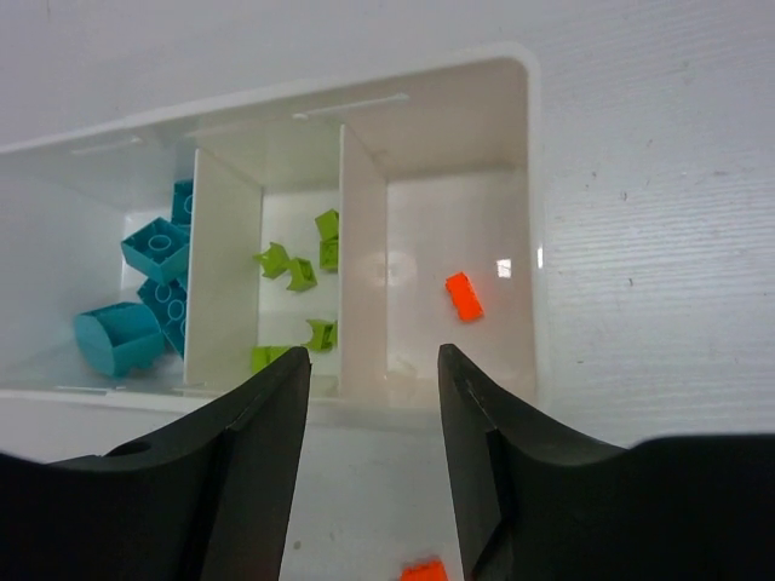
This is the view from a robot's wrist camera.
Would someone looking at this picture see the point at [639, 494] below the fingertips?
Yep.
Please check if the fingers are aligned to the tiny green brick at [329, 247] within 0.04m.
Nope
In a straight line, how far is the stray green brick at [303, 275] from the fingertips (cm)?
About 14.3cm straight-line.
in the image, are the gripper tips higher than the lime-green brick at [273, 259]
Nope.
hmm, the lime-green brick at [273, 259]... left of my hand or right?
Easy: left.
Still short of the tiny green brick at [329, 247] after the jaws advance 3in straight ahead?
Yep
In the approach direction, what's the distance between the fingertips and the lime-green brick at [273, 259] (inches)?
4.8in.
